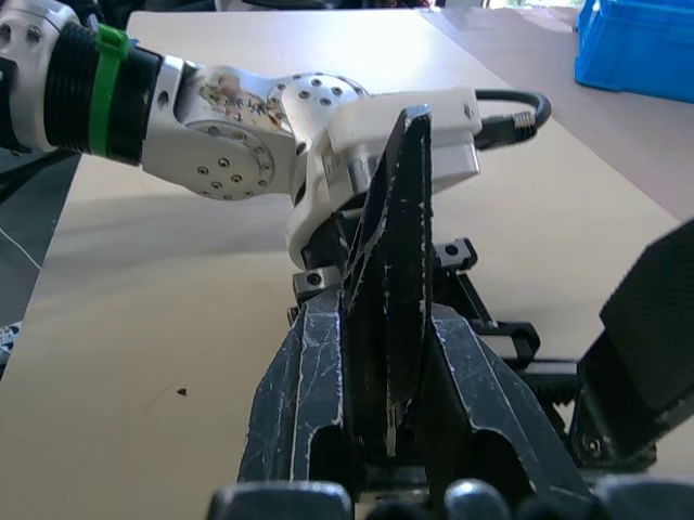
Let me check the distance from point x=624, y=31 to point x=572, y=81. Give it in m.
about 0.064 m
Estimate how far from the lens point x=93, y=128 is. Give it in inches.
about 7.7 in
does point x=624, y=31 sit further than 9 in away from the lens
yes
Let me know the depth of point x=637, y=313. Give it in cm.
about 9.9 cm
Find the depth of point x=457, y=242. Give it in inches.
about 7.4 in
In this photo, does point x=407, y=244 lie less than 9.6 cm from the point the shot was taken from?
yes
